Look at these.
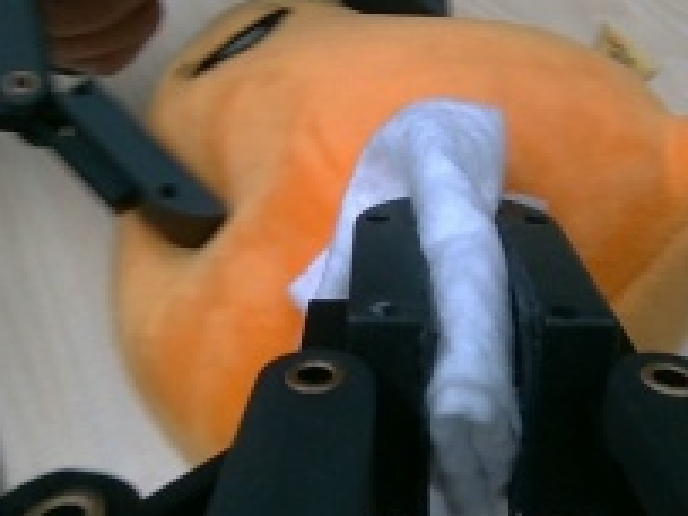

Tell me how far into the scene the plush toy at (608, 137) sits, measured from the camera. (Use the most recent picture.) 11.0 cm
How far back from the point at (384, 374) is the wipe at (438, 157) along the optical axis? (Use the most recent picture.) 2.4 cm
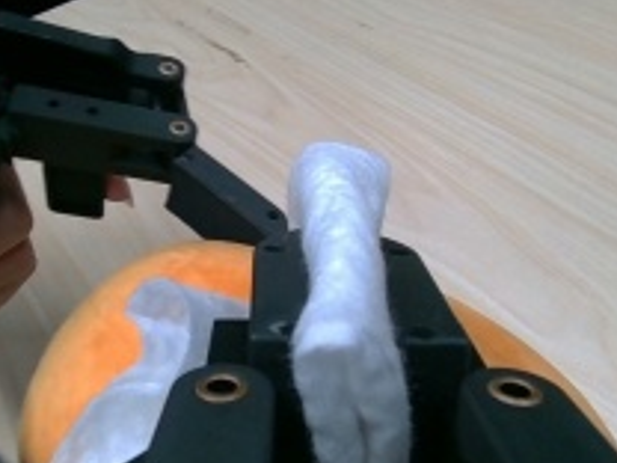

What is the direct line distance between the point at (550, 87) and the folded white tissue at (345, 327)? 31.4 cm
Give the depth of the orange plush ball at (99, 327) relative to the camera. 11.9 cm
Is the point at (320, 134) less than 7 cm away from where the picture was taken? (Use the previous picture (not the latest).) no
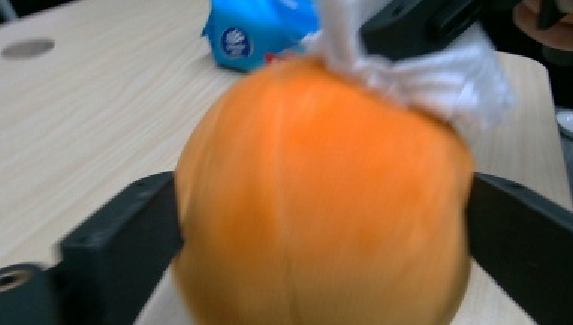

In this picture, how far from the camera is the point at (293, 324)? 7.6 cm
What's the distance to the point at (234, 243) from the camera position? 8.2 cm
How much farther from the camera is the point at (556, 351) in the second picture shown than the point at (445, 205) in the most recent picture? 14.3 cm
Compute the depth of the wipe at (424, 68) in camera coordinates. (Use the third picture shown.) 9.7 cm
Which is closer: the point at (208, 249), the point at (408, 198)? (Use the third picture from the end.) the point at (408, 198)
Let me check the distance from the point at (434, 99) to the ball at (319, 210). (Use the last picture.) 5.1 cm
